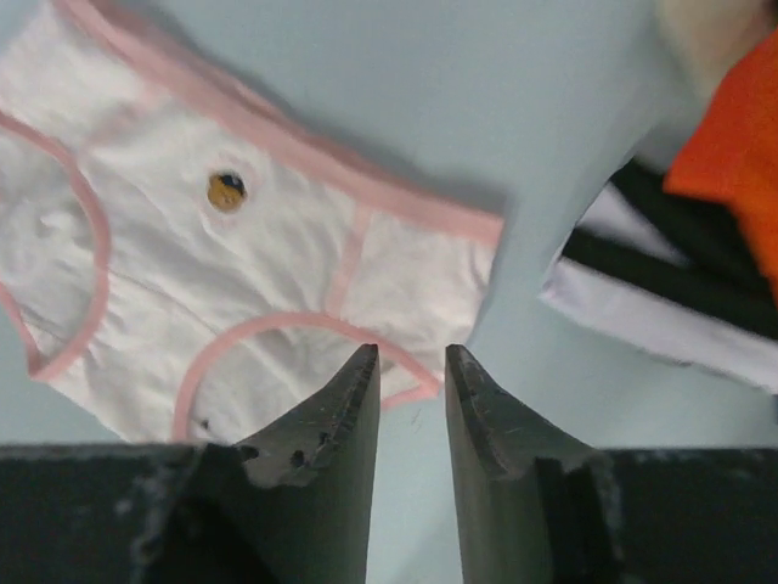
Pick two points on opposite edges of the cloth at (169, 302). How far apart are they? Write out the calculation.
Real size ≈ 21.5 cm
Opposite edges: (103, 423), (276, 111)
Size in the image = sqrt((276 - 103)^2 + (423 - 111)^2) = 357 px
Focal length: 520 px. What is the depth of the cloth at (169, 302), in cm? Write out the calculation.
Depth = focal length * real size / size in the image = 520 * 21.5 / 357 = 31.3 cm
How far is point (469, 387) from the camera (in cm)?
10.6
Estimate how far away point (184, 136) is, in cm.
28.7
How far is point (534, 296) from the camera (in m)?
0.284
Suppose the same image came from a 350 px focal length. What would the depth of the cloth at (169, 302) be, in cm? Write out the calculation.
Depth = focal length * real size / size in the image = 350 * 21.5 / 357 = 21.1 cm
